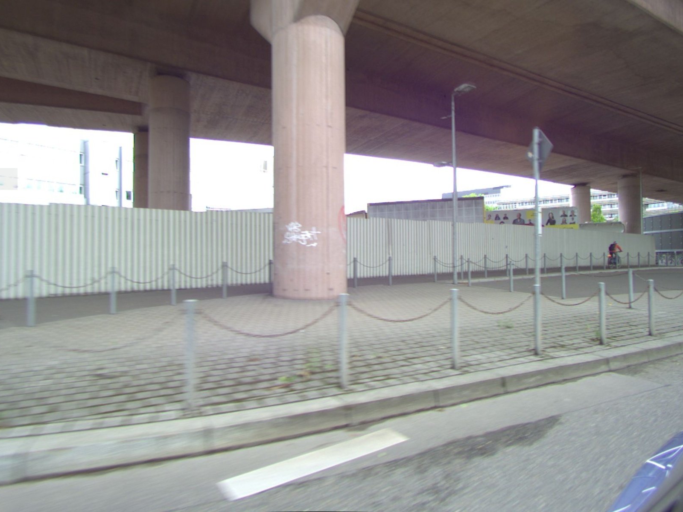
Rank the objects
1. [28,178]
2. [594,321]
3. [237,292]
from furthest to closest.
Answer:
[28,178] → [237,292] → [594,321]

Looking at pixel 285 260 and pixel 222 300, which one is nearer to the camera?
pixel 222 300

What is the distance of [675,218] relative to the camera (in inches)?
2296

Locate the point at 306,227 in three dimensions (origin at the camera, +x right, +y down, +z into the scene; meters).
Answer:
(-0.89, -0.70, 10.55)

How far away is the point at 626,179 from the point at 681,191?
18.8m

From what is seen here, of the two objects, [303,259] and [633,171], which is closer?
[303,259]

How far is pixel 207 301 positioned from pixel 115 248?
4.78 meters

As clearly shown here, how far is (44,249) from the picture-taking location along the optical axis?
1142 cm

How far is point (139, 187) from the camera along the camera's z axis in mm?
27679

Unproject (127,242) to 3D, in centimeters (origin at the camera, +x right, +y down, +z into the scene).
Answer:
(-658, -39, 1271)

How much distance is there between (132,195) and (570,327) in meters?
27.7

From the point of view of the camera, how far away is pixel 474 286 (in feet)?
44.4

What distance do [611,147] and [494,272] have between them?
28061 millimetres

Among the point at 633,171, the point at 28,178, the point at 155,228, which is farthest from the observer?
the point at 28,178

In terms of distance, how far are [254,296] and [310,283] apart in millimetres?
1557

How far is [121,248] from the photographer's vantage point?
12.6 metres

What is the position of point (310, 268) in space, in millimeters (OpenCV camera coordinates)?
(-774, 299, 10564)

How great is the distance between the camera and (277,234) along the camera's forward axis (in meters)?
11.0

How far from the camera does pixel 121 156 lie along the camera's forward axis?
191 ft

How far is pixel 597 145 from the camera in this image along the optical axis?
128 ft

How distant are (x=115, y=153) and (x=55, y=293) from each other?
179ft

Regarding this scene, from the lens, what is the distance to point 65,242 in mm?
11746

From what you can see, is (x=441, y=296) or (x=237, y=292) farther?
(x=237, y=292)
